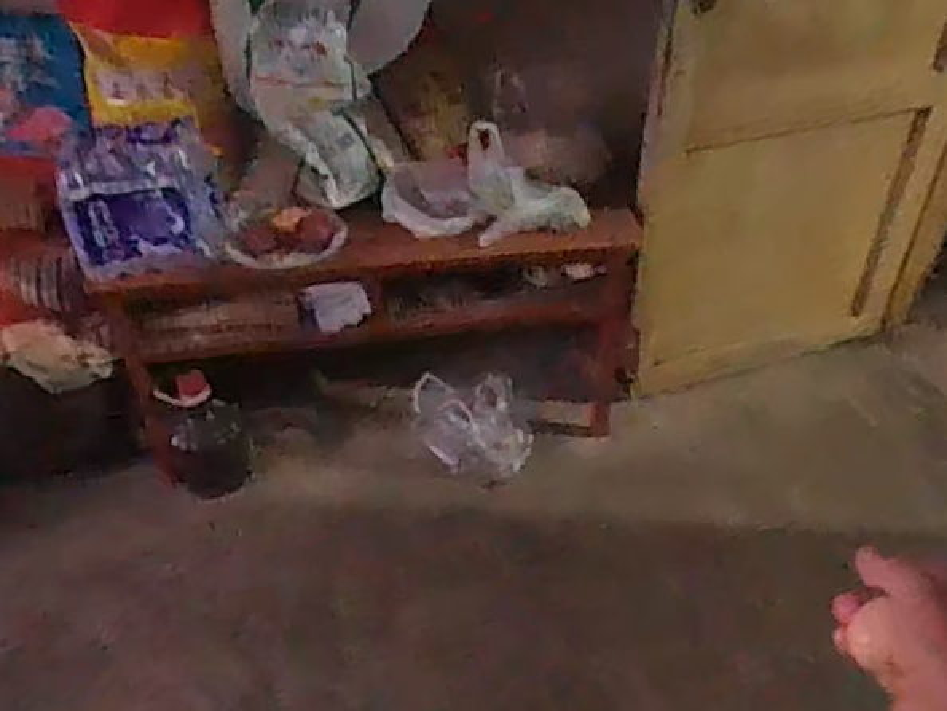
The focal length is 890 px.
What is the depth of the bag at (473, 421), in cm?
187.2
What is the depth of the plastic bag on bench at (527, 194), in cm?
165.9
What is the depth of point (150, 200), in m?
1.47
